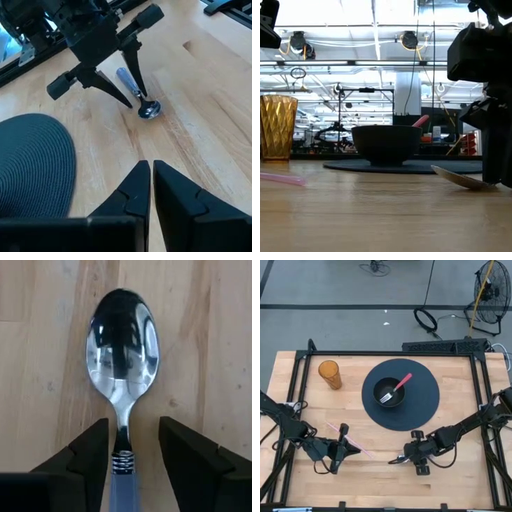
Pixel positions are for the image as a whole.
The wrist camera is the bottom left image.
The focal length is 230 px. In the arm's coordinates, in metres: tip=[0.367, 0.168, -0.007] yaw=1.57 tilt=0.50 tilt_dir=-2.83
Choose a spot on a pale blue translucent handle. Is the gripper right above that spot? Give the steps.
Pale blue translucent handle: pixel (124, 494)
Where the gripper would land: (133, 425)
Gap right in the picture ≈ -0.003 m
Gap up in the picture ≈ -0.028 m
Picture right, in the arm's axes = (cos(yaw), sin(yaw)) = (cos(1.57), sin(1.57)) = (0.001, 1.000)
Picture up, in the arm's axes = (-sin(yaw), cos(yaw)) = (-1.000, 0.001)
Move = gap right × picture right + gap up × picture up = -0.003 × (0.001, 1.000) + (-0.028) × (-1.000, 0.001) = (0.028, -0.003) m
Goal = tip + move = (0.367, 0.168) + (0.028, -0.003) = (0.395, 0.165) m
Length of the move = √(0.028² + (-0.003)²) = 0.028 m
Lined up (within 0.02 m)? 0.028 ≥ 0.02, so no
